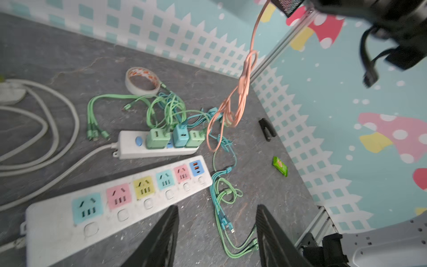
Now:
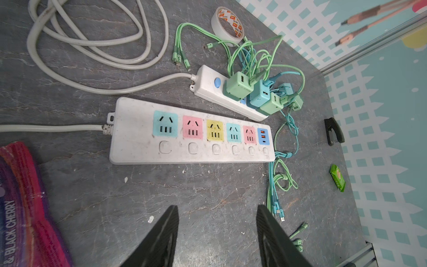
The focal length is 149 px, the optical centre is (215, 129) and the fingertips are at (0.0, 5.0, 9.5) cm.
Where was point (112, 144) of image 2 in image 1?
[28, 256]
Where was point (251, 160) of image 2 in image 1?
[188, 195]
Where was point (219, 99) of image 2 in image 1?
[145, 154]
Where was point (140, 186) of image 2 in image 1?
out of view
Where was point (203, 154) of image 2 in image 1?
[135, 215]
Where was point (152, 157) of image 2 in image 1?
[78, 246]
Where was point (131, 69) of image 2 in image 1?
[42, 167]
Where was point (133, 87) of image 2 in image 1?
[47, 185]
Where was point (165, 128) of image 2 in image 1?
[88, 211]
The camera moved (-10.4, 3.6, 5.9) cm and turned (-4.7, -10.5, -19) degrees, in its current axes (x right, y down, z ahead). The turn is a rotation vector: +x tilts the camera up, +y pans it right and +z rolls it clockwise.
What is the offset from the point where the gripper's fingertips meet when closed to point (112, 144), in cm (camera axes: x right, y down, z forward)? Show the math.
Match in image 1: (28, 256)
Lens distortion: small
Corrected for the turn = (28, 256) rotated by (4.7, 10.5, 19) degrees = (70, 168)
Shift in x = 70 - 112 = -42 px
Pixels from centre = 70 - 215 = -145 px
Depth = (focal length × move right - pixels from centre × move ahead) / shift = (149 × (-10.4) - (-145) × 5.9) / (-42) = (-1549.6 - (-855.5)) / (-42) = -694.1 / (-42) = 16.5 cm
Right of the camera = (x - centre x) × depth / focal length = (112 - 215) × 16.5 / 149 = -11.4 cm
Down from the camera = (y - centre y) × depth / focal length = (144 - 129) × 16.5 / 149 = 1.7 cm
From the fingertips = (right, down, depth) - fingertips = (-11.4, 1.7, 16.5) - (0.0, 5.0, 9.5) = (-11.4, -3.3, 7.0) cm
Between the fingers? no
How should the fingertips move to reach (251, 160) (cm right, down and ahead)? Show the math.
Match in image 1: (188, 195)
Lens distortion: small
Corrected for the turn = (188, 195) rotated by (4.7, 10.5, 19) degrees = (199, 172)
Shift in x = 199 - 251 = -52 px
Pixels from centre = 199 - 215 = -16 px
Depth = (focal length × move right - pixels from centre × move ahead) / shift = (149 × (-10.4) - (-16) × 5.9) / (-52) = (-1549.6 - (-94.4)) / (-52) = -1455.2 / (-52) = 28.0 cm
Right of the camera ≈ 6.8 cm
Down from the camera ≈ 5.5 cm
From the fingertips = (right, down, depth) - fingertips = (6.8, 5.5, 28.0) - (0.0, 5.0, 9.5) = (6.8, 0.5, 18.5) cm
Between the fingers? no
